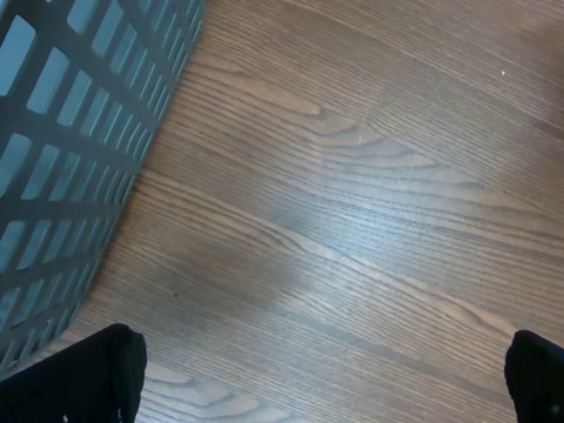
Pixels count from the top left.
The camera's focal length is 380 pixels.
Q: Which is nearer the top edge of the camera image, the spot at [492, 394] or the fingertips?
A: the fingertips
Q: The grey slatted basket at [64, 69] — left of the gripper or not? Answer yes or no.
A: yes
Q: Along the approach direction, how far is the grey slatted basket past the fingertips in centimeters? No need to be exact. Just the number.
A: 10
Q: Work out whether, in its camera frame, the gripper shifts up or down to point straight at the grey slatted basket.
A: up
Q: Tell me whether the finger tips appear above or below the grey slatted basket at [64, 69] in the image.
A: below
